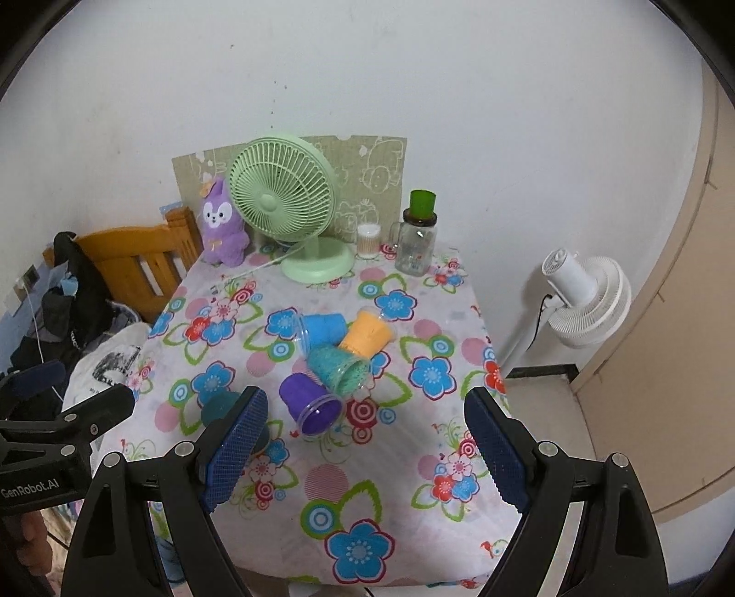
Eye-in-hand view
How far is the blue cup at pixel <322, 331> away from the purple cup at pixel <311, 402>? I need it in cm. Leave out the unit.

13.6

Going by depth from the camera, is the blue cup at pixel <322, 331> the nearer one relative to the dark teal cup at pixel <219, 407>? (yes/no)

no

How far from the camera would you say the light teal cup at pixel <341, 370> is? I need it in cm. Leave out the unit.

38.0

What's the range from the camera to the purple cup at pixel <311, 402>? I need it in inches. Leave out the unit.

13.3

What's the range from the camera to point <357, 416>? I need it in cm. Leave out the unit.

40.1

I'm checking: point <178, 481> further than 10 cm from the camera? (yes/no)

no

